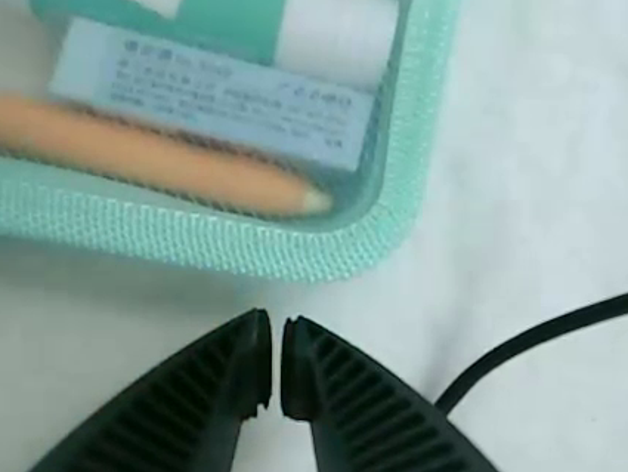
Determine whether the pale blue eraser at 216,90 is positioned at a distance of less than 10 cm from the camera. No
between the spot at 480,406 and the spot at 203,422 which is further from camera The spot at 480,406
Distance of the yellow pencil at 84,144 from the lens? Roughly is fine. 16 cm
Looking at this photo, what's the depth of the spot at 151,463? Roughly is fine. 9 cm
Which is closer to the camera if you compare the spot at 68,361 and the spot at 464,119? The spot at 68,361
